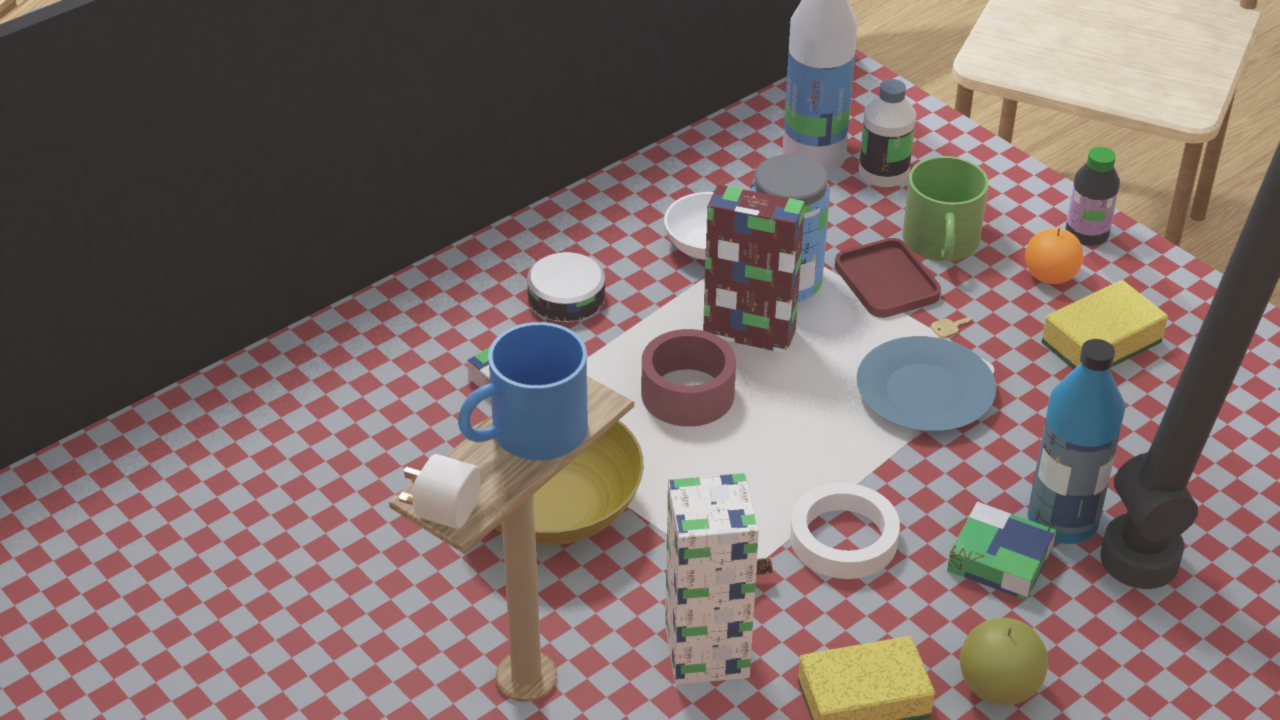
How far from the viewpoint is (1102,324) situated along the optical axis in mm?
2171

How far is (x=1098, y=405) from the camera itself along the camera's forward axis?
1.880 m

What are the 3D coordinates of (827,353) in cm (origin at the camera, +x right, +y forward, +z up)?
(20.1, 219.2, 0.7)

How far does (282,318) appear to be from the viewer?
90.39 inches

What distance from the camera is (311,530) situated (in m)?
2.000

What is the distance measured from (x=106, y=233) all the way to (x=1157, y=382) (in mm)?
1100

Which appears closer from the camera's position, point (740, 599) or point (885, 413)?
point (740, 599)

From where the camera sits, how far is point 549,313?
2.220m

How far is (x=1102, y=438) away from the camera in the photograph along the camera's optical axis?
1896 mm

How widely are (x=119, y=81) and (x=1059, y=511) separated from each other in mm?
996

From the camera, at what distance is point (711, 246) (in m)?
2.125

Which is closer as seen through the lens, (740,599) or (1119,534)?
(740,599)

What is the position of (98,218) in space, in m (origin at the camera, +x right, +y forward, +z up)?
(-0.542, 2.048, 0.142)

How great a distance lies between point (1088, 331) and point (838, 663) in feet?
1.758

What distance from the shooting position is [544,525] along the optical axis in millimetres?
2000

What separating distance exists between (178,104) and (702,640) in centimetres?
75.2

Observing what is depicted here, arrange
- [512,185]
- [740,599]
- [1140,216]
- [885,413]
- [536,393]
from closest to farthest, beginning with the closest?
[536,393] → [740,599] → [885,413] → [512,185] → [1140,216]
